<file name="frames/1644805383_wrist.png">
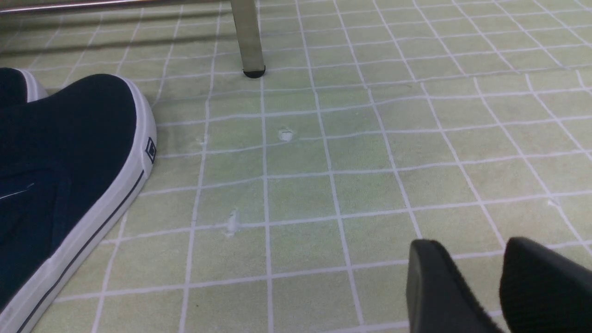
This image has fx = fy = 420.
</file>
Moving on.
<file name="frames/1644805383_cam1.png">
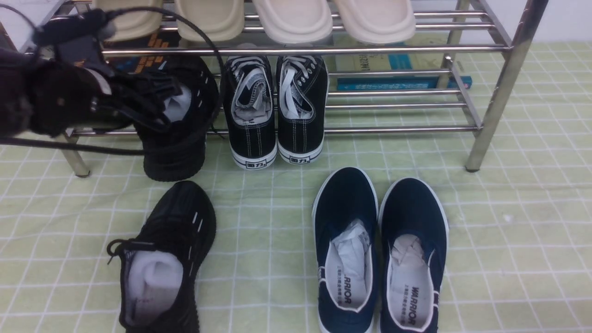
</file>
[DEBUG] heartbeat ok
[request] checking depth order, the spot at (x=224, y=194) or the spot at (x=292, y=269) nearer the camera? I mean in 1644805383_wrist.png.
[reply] the spot at (x=292, y=269)
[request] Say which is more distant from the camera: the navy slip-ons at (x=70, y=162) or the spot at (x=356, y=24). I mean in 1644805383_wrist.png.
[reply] the spot at (x=356, y=24)
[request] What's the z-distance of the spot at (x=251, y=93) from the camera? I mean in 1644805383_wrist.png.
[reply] 413 millimeters
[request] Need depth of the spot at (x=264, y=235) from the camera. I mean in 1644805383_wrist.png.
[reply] 282 millimeters
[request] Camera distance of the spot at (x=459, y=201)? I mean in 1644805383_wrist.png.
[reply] 291 millimeters
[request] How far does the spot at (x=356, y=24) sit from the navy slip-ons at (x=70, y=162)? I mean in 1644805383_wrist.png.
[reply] 354 millimeters
